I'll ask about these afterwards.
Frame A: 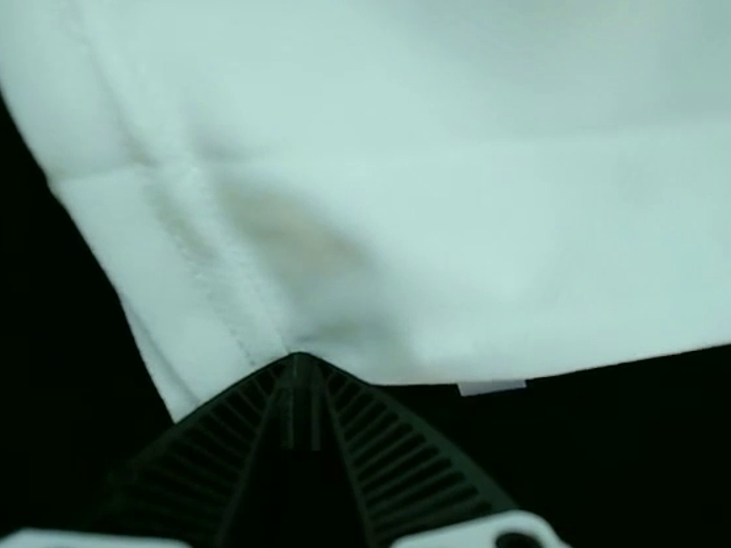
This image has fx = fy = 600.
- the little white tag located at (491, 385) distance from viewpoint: 15 centimeters
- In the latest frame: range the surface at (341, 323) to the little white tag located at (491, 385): 4 centimeters
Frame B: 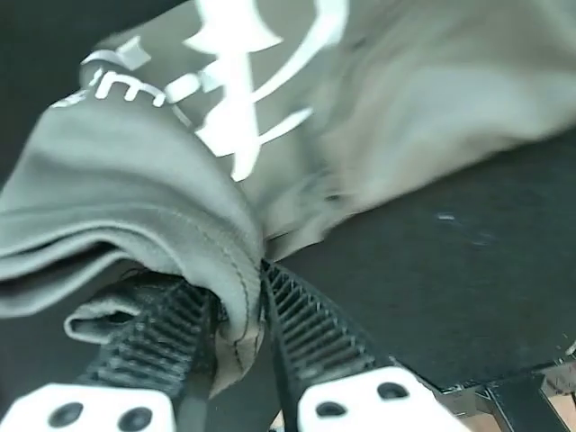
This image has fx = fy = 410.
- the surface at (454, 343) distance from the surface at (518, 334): 4 centimeters
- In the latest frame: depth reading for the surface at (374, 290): 24 centimeters
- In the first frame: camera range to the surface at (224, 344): 14 centimeters
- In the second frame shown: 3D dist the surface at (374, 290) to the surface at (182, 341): 16 centimeters
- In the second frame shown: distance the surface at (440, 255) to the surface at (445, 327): 5 centimeters
